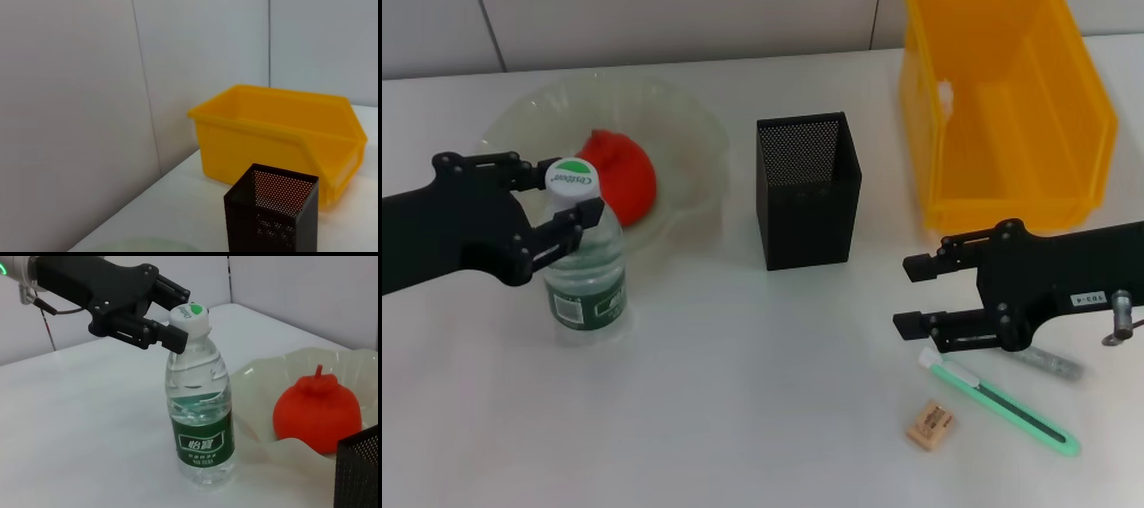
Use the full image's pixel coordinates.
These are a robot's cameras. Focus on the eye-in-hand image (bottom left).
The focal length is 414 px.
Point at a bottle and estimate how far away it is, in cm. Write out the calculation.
Pixel: (199, 414)
Edge pixels: (187, 304), (210, 483)
Apparent size = sqrt((210 - 187)^2 + (483 - 304)^2) = 180 px
Physical size: about 17.5 cm
Distance from the camera = focal length * physical size / apparent size = 414 * 17.5 / 180 = 40.2 cm
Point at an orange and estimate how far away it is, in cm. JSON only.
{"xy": [318, 411], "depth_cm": 41.6}
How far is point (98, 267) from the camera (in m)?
0.35
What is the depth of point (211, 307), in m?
0.93
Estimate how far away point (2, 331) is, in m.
0.80
